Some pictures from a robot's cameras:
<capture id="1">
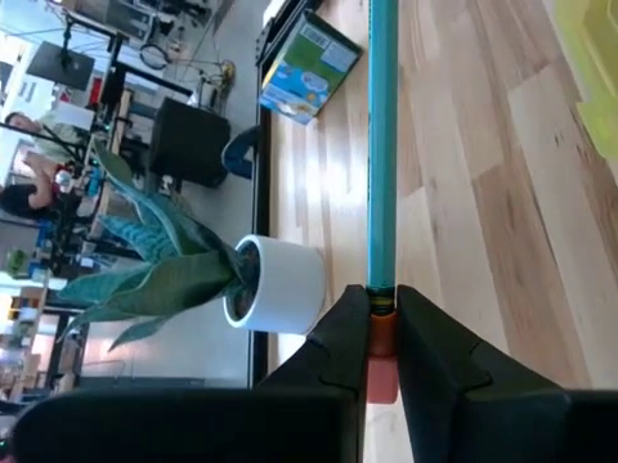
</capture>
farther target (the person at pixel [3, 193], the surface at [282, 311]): person at pixel [3, 193]
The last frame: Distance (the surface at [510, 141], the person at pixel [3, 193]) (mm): 4710
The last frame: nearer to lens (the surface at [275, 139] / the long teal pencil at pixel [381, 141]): long teal pencil at pixel [381, 141]
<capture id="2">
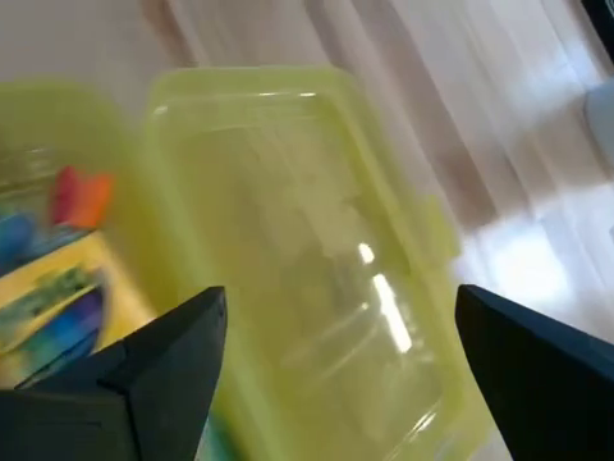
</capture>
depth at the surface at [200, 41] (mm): 228
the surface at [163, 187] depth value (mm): 194
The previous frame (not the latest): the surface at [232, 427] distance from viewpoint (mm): 36
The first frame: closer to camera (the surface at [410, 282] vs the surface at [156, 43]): surface at [410, 282]
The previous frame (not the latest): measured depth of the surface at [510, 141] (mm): 273
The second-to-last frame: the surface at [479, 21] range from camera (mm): 324
